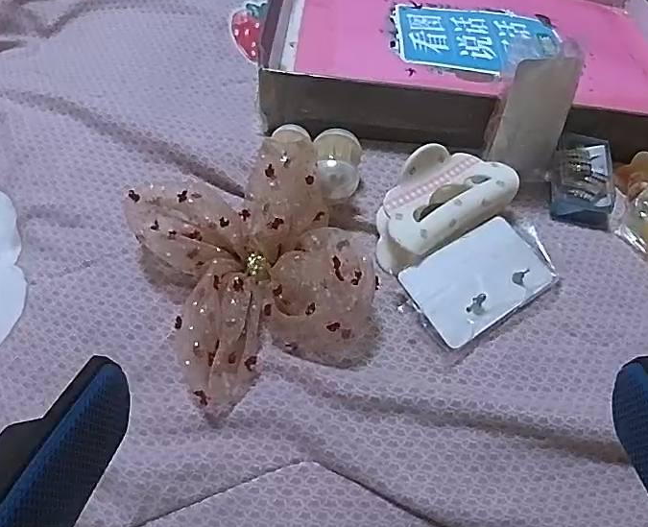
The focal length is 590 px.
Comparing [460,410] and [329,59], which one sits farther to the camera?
[329,59]

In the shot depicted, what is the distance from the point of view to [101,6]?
37.9 cm

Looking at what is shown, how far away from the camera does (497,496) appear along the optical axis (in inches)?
7.98

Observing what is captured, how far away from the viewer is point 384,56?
360 millimetres

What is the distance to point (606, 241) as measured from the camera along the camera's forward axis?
0.917ft

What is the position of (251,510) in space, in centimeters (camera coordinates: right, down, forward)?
(-2.7, 8.9, 19.9)

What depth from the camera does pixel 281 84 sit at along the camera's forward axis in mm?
288

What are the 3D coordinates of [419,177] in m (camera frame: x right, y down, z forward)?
(0.043, -0.039, 0.266)

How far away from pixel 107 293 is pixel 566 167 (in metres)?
0.23

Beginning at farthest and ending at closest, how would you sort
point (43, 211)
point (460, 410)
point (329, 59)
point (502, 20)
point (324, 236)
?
point (502, 20) > point (329, 59) > point (43, 211) > point (324, 236) > point (460, 410)

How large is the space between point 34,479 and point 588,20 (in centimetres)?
49.4

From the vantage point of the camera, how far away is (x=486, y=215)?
0.27 meters

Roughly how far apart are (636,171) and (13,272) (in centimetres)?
32.5

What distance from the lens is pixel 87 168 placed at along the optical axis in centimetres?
28.2

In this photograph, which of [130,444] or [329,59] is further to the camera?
[329,59]

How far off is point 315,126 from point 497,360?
0.505 ft

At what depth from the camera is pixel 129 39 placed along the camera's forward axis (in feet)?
1.18

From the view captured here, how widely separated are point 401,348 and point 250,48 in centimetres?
23.2

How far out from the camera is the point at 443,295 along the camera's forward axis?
0.24 metres

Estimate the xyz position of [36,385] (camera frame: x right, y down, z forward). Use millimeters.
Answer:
(-119, 52, 222)

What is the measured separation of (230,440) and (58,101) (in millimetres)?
217

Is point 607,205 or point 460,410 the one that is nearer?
point 460,410

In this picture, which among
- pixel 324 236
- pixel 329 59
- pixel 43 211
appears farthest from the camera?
pixel 329 59
